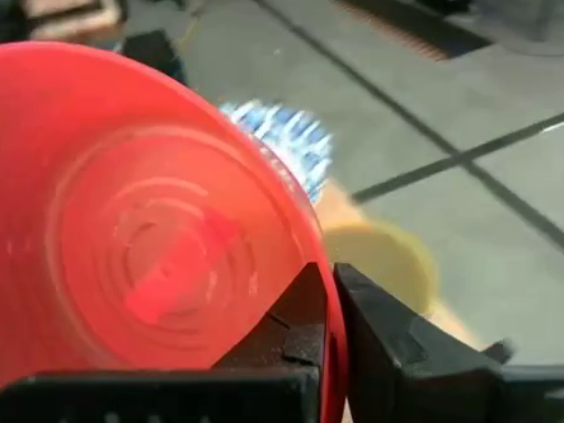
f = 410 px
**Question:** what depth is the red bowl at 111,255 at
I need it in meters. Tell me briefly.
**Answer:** Depth: 0.15 meters.

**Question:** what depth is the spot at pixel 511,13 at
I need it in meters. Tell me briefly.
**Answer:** Depth: 2.90 meters.

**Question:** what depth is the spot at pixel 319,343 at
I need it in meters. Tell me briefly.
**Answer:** Depth: 0.07 meters.

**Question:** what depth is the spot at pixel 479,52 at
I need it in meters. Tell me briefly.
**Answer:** Depth: 2.60 meters.

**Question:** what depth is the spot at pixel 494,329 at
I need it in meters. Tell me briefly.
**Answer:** Depth: 1.32 meters.

